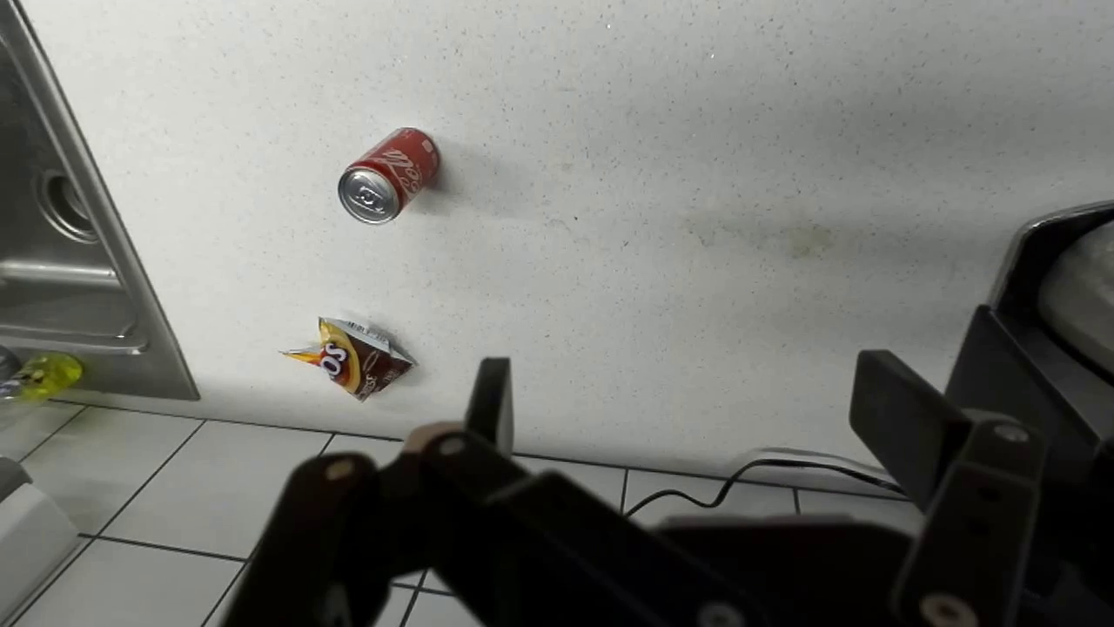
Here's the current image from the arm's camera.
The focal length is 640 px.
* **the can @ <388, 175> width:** 5.3 cm.
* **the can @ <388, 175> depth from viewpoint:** 53.6 cm.
